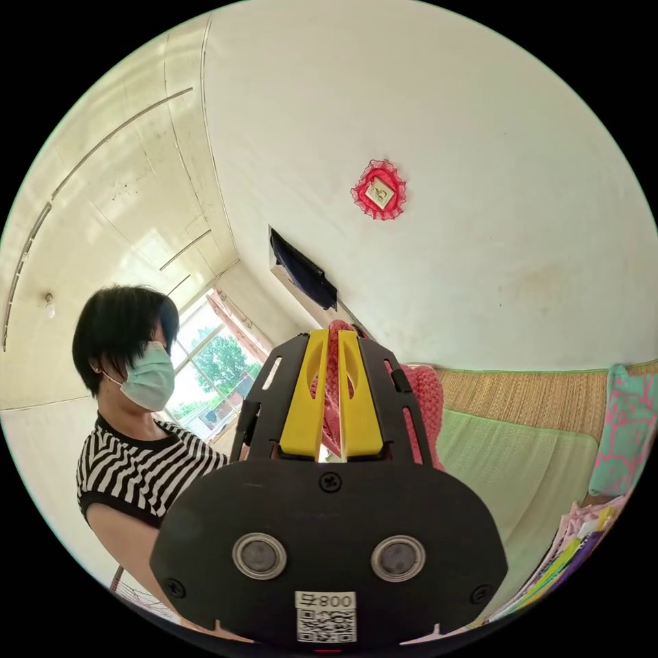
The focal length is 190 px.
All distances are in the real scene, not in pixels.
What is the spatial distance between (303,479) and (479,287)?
83.4 centimetres

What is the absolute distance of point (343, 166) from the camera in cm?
58.6

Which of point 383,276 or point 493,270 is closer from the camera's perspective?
point 493,270

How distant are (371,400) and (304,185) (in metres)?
1.06

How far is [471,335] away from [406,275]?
433mm

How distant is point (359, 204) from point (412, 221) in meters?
0.24

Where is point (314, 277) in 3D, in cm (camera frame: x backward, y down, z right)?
(-133.9, -40.8, -10.8)

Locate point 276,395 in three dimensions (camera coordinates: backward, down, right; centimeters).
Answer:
(-7.5, 2.5, -2.2)

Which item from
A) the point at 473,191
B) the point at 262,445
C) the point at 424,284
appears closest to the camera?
the point at 262,445

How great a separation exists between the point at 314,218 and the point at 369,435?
111.6cm

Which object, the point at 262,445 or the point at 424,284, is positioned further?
the point at 424,284

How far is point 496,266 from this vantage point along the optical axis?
48.5 centimetres

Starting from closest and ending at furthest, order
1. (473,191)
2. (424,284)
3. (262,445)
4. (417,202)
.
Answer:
1. (262,445)
2. (473,191)
3. (417,202)
4. (424,284)

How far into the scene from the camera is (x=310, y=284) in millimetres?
1341

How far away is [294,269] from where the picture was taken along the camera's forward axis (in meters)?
1.35

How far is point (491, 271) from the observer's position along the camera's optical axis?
1.684ft

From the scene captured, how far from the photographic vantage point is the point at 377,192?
0.60 meters

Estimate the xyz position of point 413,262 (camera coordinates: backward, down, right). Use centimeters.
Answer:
(-75.4, -31.5, 36.3)

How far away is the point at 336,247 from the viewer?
1.03 m

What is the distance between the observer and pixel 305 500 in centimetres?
4.0

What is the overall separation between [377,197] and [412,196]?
0.15 m

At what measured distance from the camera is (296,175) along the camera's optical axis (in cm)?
75.7

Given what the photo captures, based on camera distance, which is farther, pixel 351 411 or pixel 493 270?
pixel 493 270
